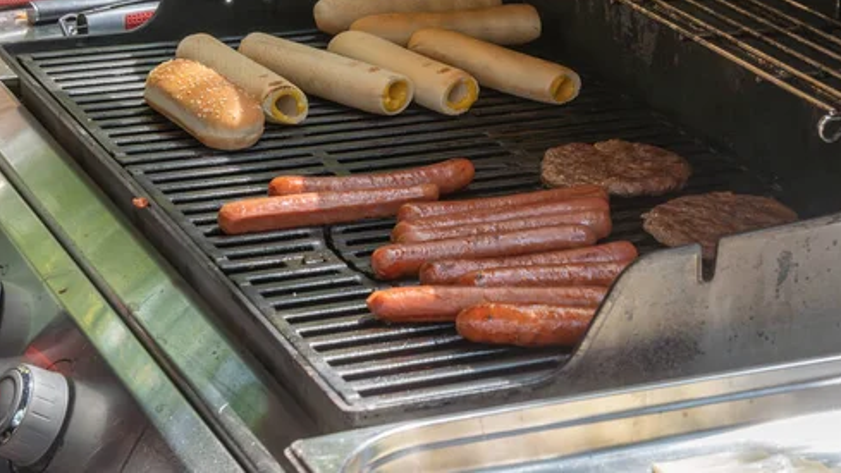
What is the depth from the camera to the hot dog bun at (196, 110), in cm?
282.0
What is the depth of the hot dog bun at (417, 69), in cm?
304.9
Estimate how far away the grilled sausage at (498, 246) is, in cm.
234.6
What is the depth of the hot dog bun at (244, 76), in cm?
300.6
